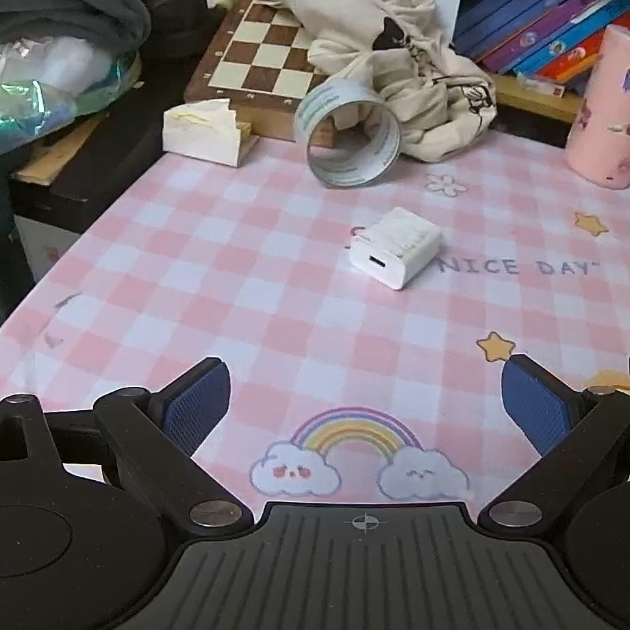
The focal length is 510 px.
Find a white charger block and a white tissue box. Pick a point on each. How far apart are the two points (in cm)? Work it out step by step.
White charger block: pixel (398, 246), depth ≈ 33.7 cm
White tissue box: pixel (206, 132), depth ≈ 42.5 cm
Gap in the image plane ≈ 18.9 cm
Depth gap = 42.5 - 33.7 = 8.8 cm
Distance = √(gap in the image plane² + depth gap²) = √(18.9² + 8.8²) = 20.8 cm
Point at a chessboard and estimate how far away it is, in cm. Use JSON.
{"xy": [263, 51], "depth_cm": 47.6}
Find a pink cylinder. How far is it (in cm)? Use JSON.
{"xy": [620, 105], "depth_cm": 46.2}
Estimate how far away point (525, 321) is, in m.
0.34
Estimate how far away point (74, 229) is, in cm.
37.5
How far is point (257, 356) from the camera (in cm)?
28.3
